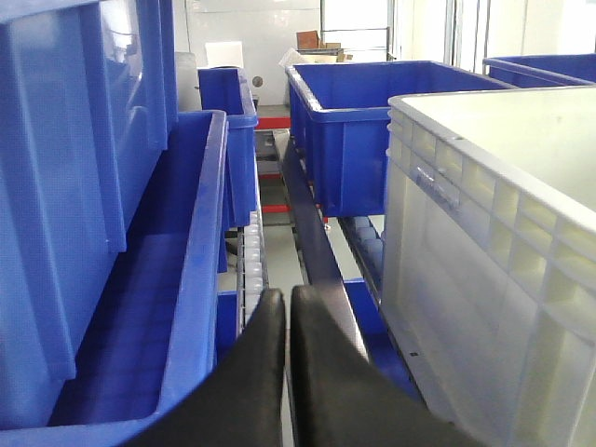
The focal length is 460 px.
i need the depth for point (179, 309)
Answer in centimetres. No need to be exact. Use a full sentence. Point (179, 309) lies at roughly 22 centimetres from the camera.
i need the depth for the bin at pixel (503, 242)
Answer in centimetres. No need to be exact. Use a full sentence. The bin at pixel (503, 242) lies at roughly 25 centimetres from the camera.
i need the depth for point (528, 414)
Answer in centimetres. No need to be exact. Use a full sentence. Point (528, 414) lies at roughly 24 centimetres from the camera.
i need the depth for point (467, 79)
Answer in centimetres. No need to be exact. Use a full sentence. Point (467, 79) lies at roughly 89 centimetres from the camera.
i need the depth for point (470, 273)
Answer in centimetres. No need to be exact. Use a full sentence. Point (470, 273) lies at roughly 29 centimetres from the camera.
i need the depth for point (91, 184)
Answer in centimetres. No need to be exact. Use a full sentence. Point (91, 184) lies at roughly 26 centimetres from the camera.
